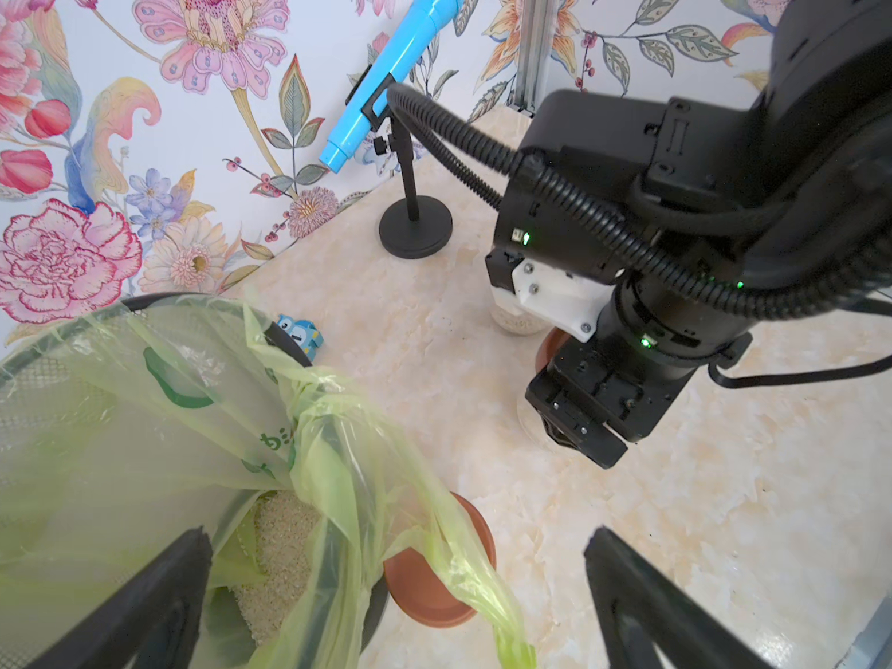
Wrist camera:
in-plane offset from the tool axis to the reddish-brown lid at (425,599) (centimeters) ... right 2, then down 18
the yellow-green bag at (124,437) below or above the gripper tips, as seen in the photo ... above
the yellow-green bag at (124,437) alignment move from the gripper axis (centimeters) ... left 19, then down 9
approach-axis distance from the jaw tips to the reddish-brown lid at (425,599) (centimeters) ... 10
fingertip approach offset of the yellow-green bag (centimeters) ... 14
